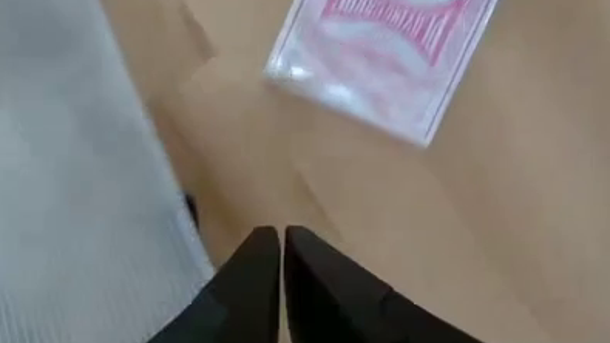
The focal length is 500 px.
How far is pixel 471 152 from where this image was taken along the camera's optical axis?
20.4 centimetres

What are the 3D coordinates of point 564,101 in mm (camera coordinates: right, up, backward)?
(98, 27, -204)

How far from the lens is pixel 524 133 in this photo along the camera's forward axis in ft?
0.671

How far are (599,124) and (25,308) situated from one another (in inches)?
9.29

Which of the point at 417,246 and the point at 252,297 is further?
the point at 417,246

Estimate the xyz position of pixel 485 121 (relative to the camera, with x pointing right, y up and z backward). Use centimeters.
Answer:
(6.9, 1.9, -20.3)

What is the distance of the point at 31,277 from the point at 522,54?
0.692ft

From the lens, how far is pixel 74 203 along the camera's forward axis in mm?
189

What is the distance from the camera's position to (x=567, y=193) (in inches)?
8.18

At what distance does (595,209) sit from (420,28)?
0.330 ft

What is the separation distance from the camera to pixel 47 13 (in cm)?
18.5

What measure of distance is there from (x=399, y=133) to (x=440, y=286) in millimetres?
68

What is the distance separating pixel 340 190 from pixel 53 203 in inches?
4.53

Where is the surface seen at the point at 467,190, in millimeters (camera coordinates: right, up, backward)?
(62, -7, -206)

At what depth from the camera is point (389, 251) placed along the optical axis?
20.7cm

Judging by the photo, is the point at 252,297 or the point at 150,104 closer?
the point at 252,297

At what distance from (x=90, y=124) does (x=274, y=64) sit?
0.251 ft

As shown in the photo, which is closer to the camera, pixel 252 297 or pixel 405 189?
pixel 252 297

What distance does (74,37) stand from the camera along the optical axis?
0.186 metres

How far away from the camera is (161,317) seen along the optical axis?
186 mm

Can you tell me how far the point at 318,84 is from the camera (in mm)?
180
